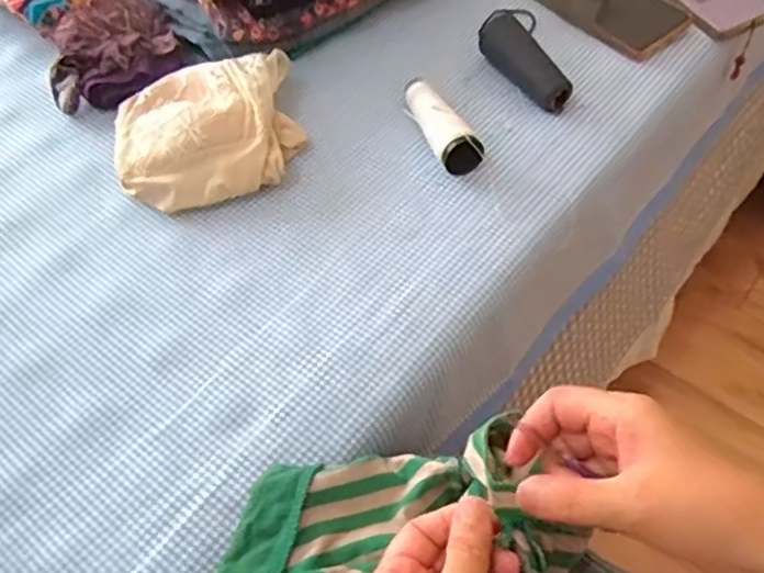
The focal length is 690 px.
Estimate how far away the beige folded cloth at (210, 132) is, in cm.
59.5
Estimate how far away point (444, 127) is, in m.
0.585
